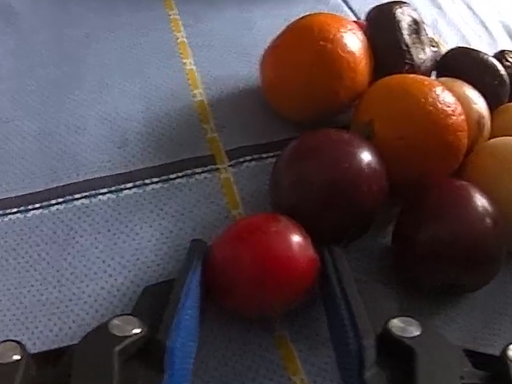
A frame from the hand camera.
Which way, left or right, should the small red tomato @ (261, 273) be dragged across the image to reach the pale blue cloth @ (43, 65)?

left

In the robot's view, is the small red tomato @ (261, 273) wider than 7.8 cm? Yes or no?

no

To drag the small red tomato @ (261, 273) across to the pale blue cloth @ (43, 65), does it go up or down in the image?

up

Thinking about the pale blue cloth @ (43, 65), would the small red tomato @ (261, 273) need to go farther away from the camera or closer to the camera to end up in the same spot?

farther

